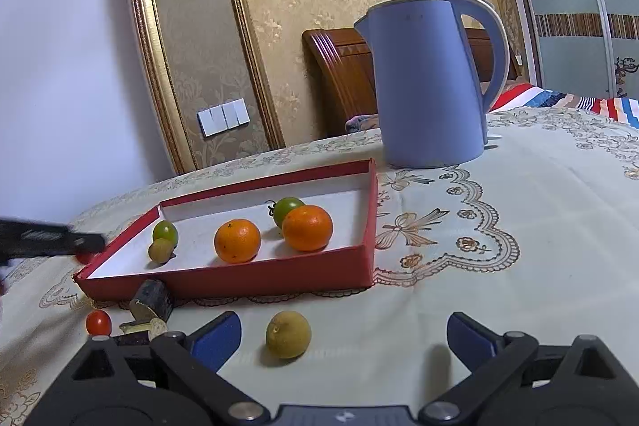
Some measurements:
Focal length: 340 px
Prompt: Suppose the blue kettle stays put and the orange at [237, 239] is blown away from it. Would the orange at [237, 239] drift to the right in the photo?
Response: No.

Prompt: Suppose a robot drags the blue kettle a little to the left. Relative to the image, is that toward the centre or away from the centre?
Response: Toward the centre.

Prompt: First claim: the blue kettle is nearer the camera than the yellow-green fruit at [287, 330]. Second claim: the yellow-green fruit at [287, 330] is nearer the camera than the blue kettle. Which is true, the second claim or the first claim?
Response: The second claim.

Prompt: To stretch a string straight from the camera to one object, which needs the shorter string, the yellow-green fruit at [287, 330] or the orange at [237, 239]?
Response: The yellow-green fruit.

